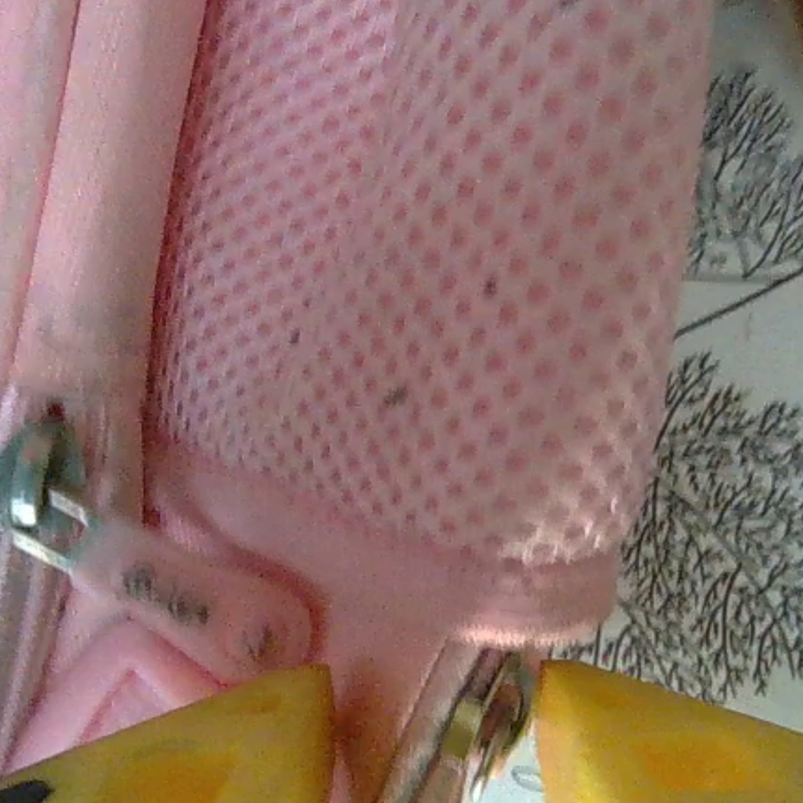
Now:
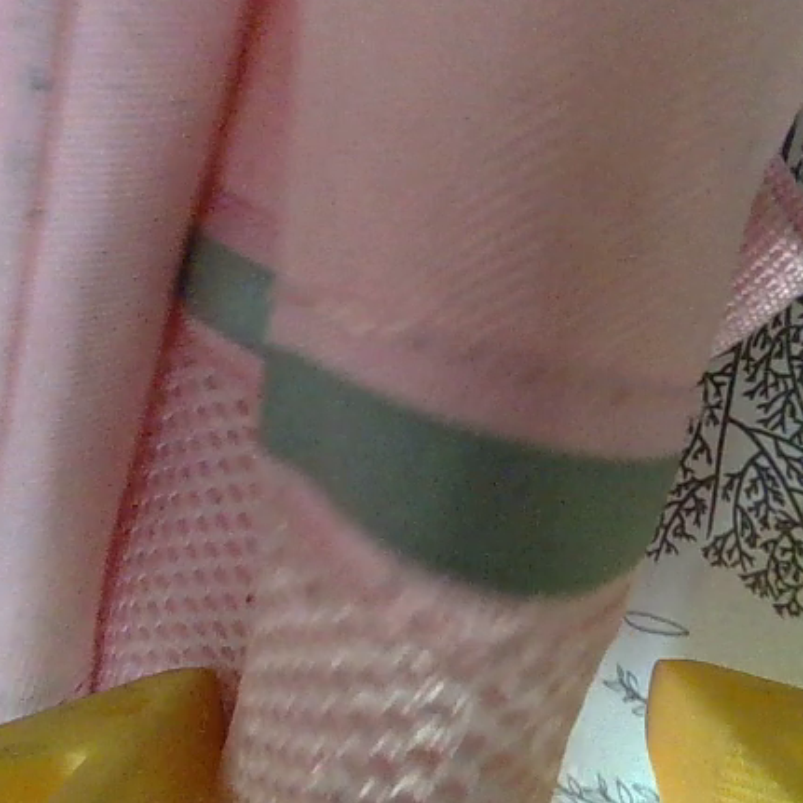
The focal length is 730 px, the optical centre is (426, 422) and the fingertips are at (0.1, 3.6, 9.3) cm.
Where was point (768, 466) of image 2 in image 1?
[640, 636]
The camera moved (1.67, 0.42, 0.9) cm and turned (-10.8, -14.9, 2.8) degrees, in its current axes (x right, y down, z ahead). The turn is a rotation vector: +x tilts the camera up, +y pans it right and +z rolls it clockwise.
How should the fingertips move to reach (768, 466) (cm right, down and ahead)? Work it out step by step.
Match in image 1: (640, 636)
Lens distortion: small
Corrected for the turn = (640, 636) rotated by (10.8, 14.9, -2.8) degrees = (864, 492)
Parallax in x = 864 - 768 = 96 px
Pixels from centre = 864 - 426 = 438 px
Depth = (focal length × move right - pixels from centre × move ahead) / parallax = (730 × 1.67 - 438 × 0.9) / 96 = (1219.1 - 394.2) / 96 = 824.9 / 96 = 8.6 cm
Right of the camera = (x - centre x) × depth / focal length = (768 - 426) × 8.6 / 730 = 4.0 cm
Down from the camera = (y - centre y) × depth / focal length = (466 - 422) × 8.6 / 730 = 0.5 cm
Offset = (right, down, depth) - fingertips = (4.0, 0.5, 8.6) - (0.1, 3.6, 9.3) = (3.9, -3.1, -0.7) cm
Would the fingertips close on that exact spot? no
